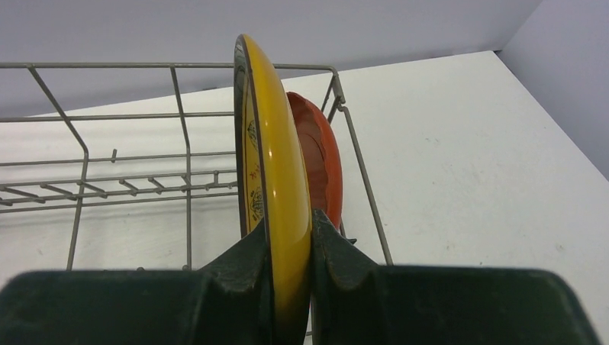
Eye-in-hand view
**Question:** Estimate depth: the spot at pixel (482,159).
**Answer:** The camera is 0.518 m from the spot at pixel (482,159).

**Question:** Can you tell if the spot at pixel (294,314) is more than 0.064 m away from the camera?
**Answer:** yes

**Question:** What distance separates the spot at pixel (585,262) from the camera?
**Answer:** Maybe 0.454 m.

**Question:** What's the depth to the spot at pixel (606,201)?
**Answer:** I'd say 0.519 m.

